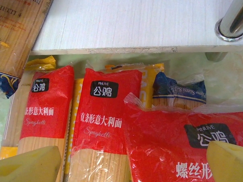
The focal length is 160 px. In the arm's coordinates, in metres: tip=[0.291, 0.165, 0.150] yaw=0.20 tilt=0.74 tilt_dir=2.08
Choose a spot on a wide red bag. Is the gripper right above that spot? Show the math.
Wide red bag: pixel (169, 154)
Spot straight below the gripper: (148, 144)
Gap right in the picture ≈ 0.018 m
Gap up in the picture ≈ -0.009 m
Picture right, in the arm's axes = (cos(yaw), sin(yaw)) = (cos(0.20), sin(0.20)) = (0.980, 0.199)
Picture up, in the arm's axes = (-sin(yaw), cos(yaw)) = (-0.199, 0.980)
Move = gap right * picture right + gap up * picture up = 0.018 * (0.980, 0.199) + (-0.009) * (-0.199, 0.980) = (0.019, -0.005) m
Target = tip + move = (0.291, 0.165) + (0.019, -0.005) = (0.310, 0.160) m
Distance to move = sqrt(0.019^2 + (-0.005)^2) = 0.01965 m
Lined up (within 0.02 m)? 0.01965 < 0.02, so yes
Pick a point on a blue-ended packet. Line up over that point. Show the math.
Blue-ended packet: pixel (177, 91)
Spot straight below the gripper: (148, 144)
Gap right in the picture ≈ 0.031 m
Gap up in the picture ≈ 0.056 m
Picture right, in the arm's axes = (cos(yaw), sin(yaw)) = (cos(0.20), sin(0.20)) = (0.980, 0.199)
Picture up, in the arm's axes = (-sin(yaw), cos(yaw)) = (-0.199, 0.980)
Move = gap right * picture right + gap up * picture up = 0.031 * (0.980, 0.199) + 0.056 * (-0.199, 0.980) = (0.019, 0.061) m
Target = tip + move = (0.291, 0.165) + (0.019, 0.061) = (0.310, 0.226) m
Distance to move = sqrt(0.019^2 + 0.061^2) = 0.064 m
Lined up before moving (within 0.02 m)? 0.064 >= 0.02, so no
